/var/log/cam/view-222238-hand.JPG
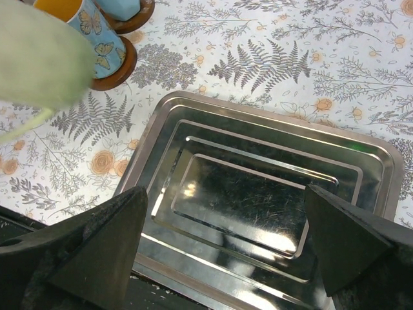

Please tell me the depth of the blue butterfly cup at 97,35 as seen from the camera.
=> Around 417 mm.
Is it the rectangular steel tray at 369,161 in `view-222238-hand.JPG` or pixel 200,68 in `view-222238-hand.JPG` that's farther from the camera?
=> Pixel 200,68 in `view-222238-hand.JPG`.
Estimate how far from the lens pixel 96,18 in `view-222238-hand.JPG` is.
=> Around 406 mm.
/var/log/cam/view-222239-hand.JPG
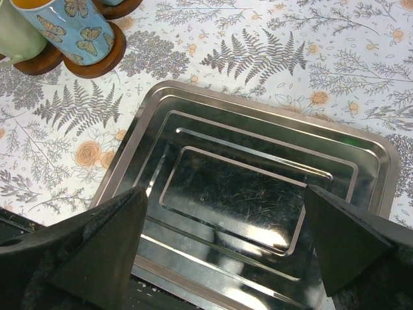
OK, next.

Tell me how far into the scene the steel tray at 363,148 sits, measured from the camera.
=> Around 329 mm.
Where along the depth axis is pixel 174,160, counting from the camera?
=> Around 385 mm.
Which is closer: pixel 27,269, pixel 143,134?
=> Pixel 27,269.
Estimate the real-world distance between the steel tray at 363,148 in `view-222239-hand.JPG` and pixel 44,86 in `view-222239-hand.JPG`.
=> Around 504 mm.
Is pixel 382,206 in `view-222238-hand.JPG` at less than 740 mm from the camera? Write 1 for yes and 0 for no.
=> 1
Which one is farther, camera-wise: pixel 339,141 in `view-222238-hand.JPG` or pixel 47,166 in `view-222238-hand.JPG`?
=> Pixel 47,166 in `view-222238-hand.JPG`.
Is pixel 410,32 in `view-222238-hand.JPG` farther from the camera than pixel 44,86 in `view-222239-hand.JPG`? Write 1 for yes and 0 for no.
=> 0
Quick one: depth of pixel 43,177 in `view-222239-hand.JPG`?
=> Around 428 mm.
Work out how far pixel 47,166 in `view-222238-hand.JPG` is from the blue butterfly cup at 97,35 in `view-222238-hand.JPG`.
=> Around 223 mm.
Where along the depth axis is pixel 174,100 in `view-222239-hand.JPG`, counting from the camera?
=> Around 416 mm.
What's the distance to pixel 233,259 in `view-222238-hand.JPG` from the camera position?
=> Around 341 mm.
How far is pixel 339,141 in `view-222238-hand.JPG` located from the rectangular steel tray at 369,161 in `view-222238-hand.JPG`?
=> Around 44 mm.
